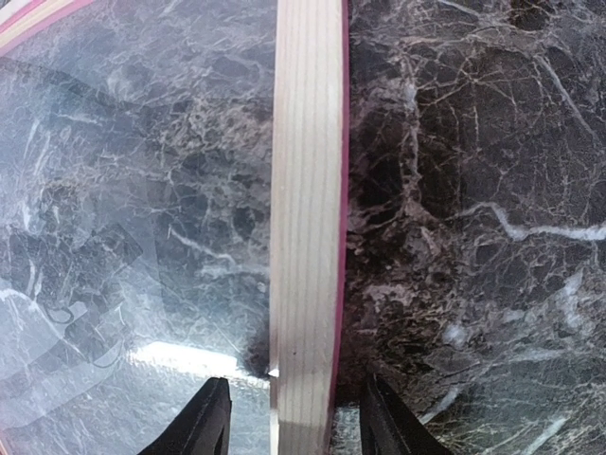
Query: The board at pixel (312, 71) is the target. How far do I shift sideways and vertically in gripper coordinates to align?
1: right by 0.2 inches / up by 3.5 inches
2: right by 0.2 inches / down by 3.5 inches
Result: 1
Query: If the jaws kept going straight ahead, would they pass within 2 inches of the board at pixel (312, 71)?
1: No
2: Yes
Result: 1
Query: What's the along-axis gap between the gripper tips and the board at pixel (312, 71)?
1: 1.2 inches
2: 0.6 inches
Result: 2
